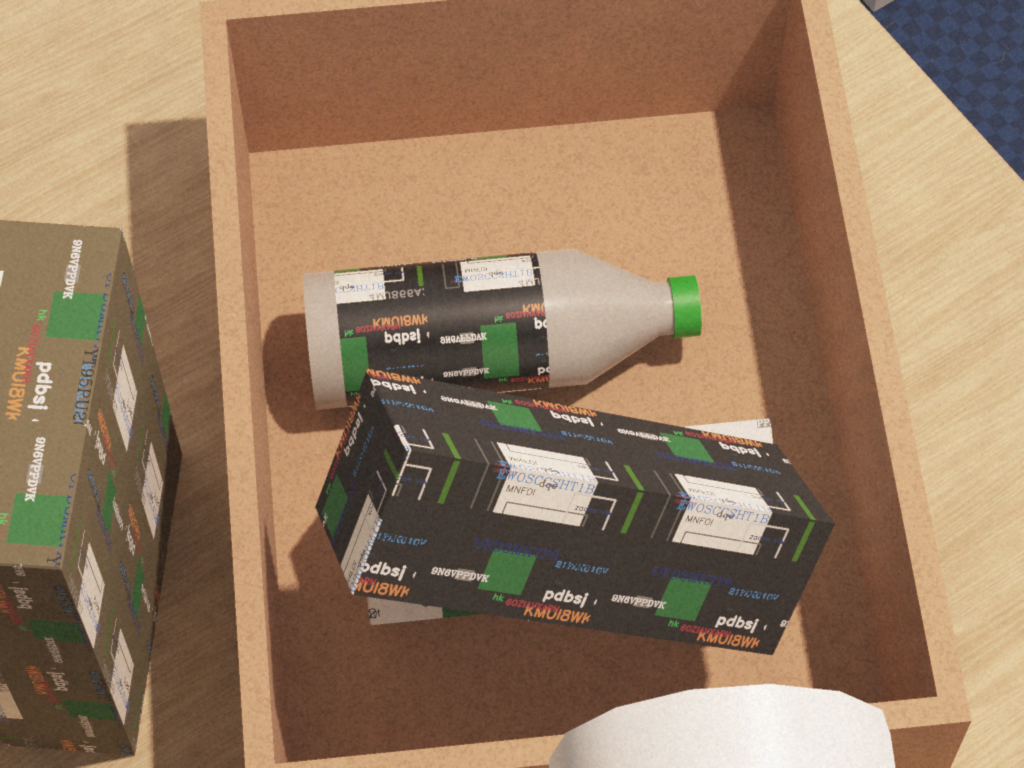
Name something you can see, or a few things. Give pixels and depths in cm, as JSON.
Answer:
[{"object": "bottle", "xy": [487, 321], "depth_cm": 120.0}]

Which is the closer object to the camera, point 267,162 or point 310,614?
point 310,614

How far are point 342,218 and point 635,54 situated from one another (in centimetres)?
17.1

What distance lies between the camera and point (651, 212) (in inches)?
51.27

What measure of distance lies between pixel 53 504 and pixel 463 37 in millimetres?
371

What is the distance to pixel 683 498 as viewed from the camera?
3.373 ft

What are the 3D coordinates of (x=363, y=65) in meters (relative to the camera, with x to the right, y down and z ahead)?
(-0.074, -0.158, 1.261)

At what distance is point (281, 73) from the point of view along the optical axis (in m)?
1.26

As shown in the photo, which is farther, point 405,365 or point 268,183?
point 268,183

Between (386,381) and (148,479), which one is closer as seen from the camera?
(386,381)

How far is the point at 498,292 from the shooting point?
1204 mm

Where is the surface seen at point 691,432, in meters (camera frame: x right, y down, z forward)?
(0.077, 0.021, 1.089)

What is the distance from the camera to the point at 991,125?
2413mm

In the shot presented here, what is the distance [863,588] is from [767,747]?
2.210ft

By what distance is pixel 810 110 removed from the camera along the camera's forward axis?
1224mm

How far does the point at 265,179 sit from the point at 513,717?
0.32m

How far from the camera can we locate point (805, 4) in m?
1.22

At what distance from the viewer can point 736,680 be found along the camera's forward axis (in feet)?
3.88
